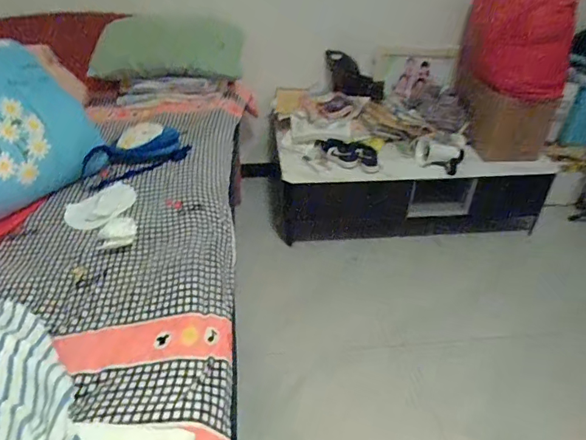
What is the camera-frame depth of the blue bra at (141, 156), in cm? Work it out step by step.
Opposite edges: (80, 175), (180, 138)
Physical span across the view ≈ 35.8 cm
Apparent span = √((180 - 80)² + (175 - 138)²) = 107 px
Focal length ≈ 440 px
Distance = focal length × physical span / apparent span = 440 × 35.8 / 107 = 147.2 cm
